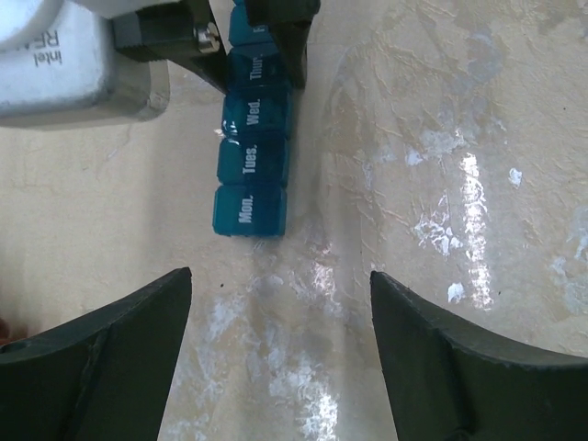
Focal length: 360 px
range to the surface at (343, 15): 22.8 cm
the surface at (567, 130) distance to camera: 18.9 cm
depth difference (the surface at (218, 109) farther than the surface at (352, 405)): 4.8 cm
